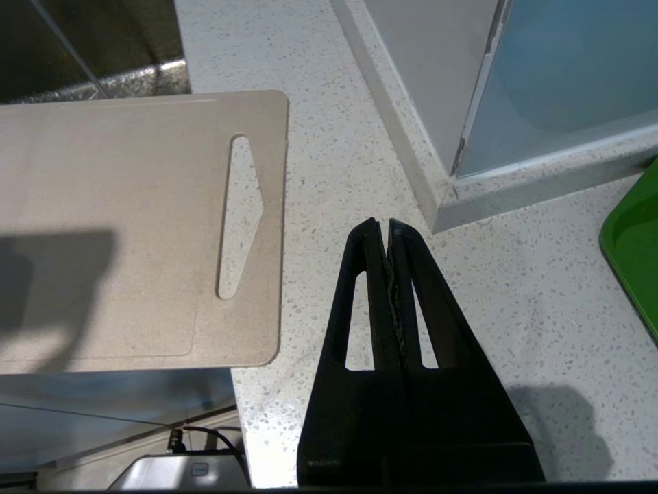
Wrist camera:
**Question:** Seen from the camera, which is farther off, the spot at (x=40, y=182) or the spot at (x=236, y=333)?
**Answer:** the spot at (x=40, y=182)

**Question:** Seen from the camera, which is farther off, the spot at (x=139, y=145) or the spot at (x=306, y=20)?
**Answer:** the spot at (x=306, y=20)

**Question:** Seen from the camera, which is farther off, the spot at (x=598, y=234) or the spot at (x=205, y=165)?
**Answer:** the spot at (x=205, y=165)

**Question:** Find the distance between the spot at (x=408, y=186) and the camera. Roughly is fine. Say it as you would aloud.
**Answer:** thirty-seven centimetres

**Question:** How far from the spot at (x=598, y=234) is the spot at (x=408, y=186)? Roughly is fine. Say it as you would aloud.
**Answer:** sixteen centimetres

